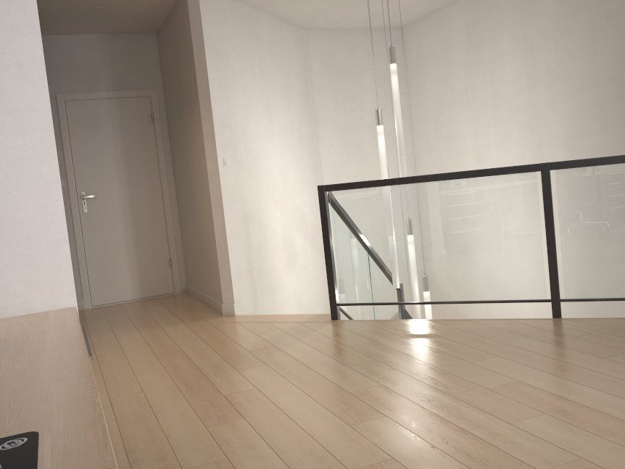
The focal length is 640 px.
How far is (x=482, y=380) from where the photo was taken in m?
3.16

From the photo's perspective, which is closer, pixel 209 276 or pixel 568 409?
pixel 568 409

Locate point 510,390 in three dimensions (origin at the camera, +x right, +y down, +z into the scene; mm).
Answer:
(910, 718, 2995)

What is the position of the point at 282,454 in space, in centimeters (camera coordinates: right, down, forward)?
(-12, 87, 255)

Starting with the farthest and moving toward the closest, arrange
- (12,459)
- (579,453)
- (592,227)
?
(592,227)
(579,453)
(12,459)

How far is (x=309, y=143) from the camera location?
23.0 feet

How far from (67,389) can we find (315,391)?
2226 millimetres

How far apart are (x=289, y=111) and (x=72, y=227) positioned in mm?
2460

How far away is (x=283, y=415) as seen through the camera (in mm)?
2965

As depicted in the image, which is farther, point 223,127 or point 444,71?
point 444,71

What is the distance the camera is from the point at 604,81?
5.05 m

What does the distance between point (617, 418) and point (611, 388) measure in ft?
1.11

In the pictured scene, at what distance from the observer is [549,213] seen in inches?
162

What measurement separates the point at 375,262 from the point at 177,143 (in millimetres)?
2658

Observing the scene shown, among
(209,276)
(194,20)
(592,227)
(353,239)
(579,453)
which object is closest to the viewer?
(579,453)

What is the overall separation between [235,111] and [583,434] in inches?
155

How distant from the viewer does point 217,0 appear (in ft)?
17.5

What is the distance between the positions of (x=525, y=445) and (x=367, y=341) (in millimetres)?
1739

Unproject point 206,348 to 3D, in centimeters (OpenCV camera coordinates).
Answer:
(-72, 77, 434)

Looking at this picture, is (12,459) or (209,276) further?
(209,276)

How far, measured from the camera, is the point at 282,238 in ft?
20.4

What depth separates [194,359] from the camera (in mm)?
4095

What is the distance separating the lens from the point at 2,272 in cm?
194
